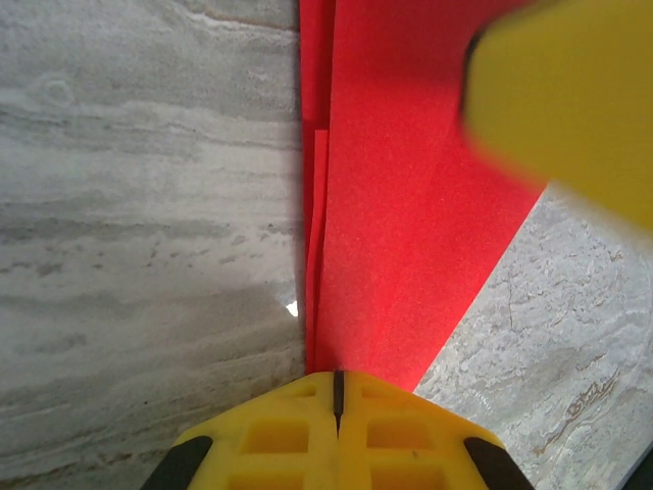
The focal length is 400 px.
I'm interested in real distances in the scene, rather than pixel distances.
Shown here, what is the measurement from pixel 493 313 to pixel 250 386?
8.3 cm

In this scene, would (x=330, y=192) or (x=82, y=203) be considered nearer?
(x=82, y=203)

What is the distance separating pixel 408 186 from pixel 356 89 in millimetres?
26

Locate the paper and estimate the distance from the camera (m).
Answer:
[408, 204], 0.096 m

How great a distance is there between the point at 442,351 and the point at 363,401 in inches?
1.93

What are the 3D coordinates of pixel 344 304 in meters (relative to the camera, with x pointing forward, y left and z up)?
(0.089, -0.003, -0.013)

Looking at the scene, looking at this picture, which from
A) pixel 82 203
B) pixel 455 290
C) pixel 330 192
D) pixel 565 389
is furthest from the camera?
pixel 565 389

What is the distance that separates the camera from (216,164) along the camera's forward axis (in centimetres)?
7.1

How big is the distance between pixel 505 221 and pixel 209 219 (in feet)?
0.29

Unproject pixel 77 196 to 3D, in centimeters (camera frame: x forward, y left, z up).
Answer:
(6.0, 3.9, 0.7)

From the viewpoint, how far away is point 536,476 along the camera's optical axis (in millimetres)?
167

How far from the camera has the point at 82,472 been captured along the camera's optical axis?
0.07 metres

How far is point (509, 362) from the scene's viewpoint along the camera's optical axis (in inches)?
5.47

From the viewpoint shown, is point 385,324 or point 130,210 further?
point 385,324

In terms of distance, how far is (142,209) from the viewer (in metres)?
0.07

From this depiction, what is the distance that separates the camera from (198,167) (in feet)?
0.23

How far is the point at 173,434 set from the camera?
75 millimetres

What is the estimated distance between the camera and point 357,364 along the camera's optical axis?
0.312 feet
